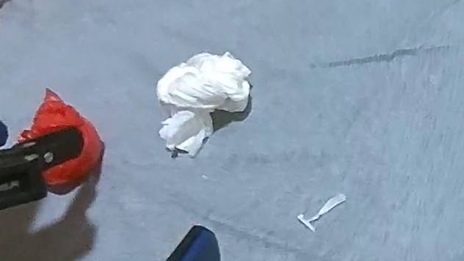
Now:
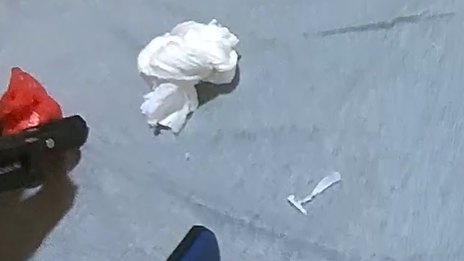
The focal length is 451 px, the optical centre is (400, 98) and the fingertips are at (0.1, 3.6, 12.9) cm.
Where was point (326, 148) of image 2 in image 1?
[334, 171]
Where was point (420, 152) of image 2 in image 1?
[419, 174]
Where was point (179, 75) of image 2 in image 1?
[196, 103]
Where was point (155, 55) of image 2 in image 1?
[173, 84]
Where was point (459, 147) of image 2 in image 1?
[454, 170]
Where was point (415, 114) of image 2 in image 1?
[414, 139]
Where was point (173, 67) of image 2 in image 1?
[190, 96]
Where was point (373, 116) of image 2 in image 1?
[377, 142]
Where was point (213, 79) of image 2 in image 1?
[227, 107]
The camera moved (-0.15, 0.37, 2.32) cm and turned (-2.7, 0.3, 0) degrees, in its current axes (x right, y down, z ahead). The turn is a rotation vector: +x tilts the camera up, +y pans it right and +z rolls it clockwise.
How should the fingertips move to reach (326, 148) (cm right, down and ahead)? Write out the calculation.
Match in image 1: (334, 171)
Lens distortion: small
Corrected for the turn = (334, 171) rotated by (2.7, -0.3, 0) degrees = (332, 149)
Disparity in x = 332 - 326 = 6 px, too small to triangulate
Depth by eye: about 21.1 cm
Right of the camera = (x - centre x) * depth / focal length = (326 - 400) * 21.1 / 451 = -3.5 cm
Down from the camera = (y - centre y) * depth / focal length = (148 - 98) * 21.1 / 451 = 2.3 cm
Offset = (right, down, depth) - fingertips = (-3.5, 2.3, 21.1) - (0.1, 3.6, 12.9) = (-3.6, -1.3, 8.2) cm
Between the fingers? no
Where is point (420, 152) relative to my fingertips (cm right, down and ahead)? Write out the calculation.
Match in image 1: (419, 174)
Lens distortion: small
Corrected for the turn = (419, 174) rotated by (2.7, -0.3, 0) degrees = (417, 152)
Disparity in x = 417 - 420 = -3 px, too small to triangulate
Depth by eye: about 20.5 cm
Right of the camera = (x - centre x) * depth / focal length = (420 - 400) * 20.5 / 451 = 0.9 cm
Down from the camera = (y - centre y) * depth / focal length = (152 - 98) * 20.5 / 451 = 2.5 cm
Offset = (right, down, depth) - fingertips = (0.9, 2.5, 20.5) - (0.1, 3.6, 12.9) = (0.8, -1.1, 7.6) cm
Between the fingers? no
